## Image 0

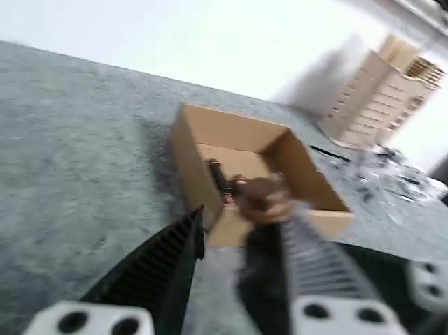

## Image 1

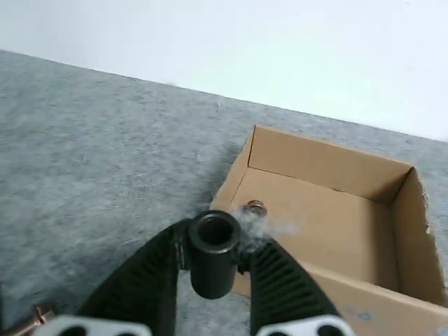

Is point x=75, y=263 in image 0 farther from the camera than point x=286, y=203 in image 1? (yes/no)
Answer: No
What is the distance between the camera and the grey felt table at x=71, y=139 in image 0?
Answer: ~29.3 centimeters
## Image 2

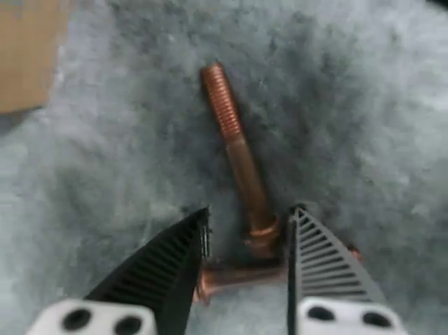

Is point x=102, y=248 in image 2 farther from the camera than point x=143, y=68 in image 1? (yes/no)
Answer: No
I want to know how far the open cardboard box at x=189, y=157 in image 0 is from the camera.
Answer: ~30.0 centimeters
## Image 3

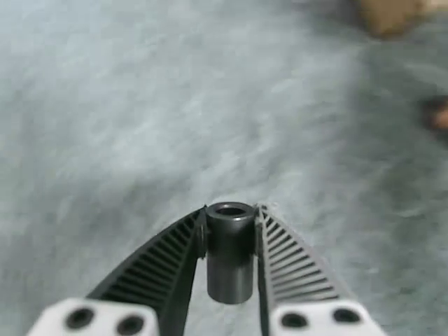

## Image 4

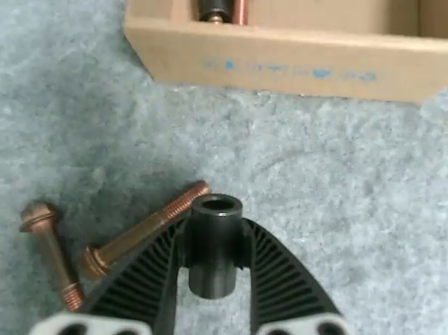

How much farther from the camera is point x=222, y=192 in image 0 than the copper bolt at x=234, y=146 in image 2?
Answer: 17.1 centimeters
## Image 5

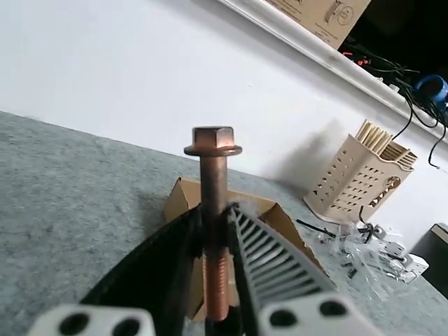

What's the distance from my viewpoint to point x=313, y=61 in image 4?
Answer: ~14.3 centimeters
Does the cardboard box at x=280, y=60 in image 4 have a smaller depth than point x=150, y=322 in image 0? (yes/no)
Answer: No
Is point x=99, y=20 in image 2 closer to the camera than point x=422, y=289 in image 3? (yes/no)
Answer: Yes
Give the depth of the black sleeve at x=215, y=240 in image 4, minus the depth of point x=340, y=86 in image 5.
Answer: -47.6 centimeters
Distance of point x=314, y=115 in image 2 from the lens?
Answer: ~13.9 centimeters
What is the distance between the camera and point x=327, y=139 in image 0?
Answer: ~57.1 centimeters
